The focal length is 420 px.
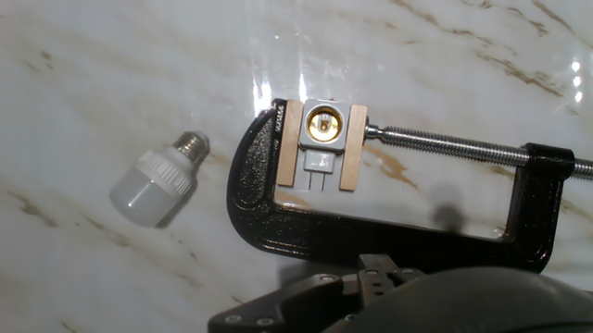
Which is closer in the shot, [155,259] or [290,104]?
[290,104]

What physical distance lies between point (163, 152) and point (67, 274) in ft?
0.514

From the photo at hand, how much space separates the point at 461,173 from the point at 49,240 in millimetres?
387

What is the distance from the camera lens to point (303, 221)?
378mm

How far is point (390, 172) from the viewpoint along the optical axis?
389 millimetres

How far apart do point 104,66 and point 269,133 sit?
167 mm

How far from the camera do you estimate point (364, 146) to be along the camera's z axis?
388 millimetres

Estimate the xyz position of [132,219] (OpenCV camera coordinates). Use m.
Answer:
(-0.141, 0.042, 0.347)

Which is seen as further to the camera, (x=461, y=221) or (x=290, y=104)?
(x=461, y=221)

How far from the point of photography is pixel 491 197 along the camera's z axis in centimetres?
38.8

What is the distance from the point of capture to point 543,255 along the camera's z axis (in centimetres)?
37.2

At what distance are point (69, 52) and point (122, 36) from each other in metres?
0.052

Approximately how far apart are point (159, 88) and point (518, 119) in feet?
1.088

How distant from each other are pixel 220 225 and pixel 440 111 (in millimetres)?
230

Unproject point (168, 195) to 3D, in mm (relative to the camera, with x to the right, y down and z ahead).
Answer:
(-111, 23, 348)

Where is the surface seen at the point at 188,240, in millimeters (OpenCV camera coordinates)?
(-106, 67, 391)

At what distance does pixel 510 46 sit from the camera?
1.265ft

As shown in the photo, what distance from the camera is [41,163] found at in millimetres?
390

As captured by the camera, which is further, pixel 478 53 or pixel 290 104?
pixel 478 53

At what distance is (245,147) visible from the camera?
0.371 m

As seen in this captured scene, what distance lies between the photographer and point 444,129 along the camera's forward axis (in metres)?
0.387
